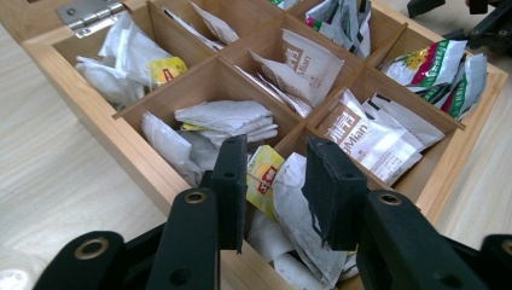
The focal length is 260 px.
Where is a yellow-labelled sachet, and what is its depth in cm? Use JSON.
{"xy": [266, 163], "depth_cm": 12.8}
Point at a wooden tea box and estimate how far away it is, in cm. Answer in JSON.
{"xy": [211, 81], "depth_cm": 17.3}
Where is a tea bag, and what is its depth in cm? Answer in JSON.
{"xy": [169, 144], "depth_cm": 13.1}
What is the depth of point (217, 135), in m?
0.14
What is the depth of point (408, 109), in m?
0.17
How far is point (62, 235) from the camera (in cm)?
16.9
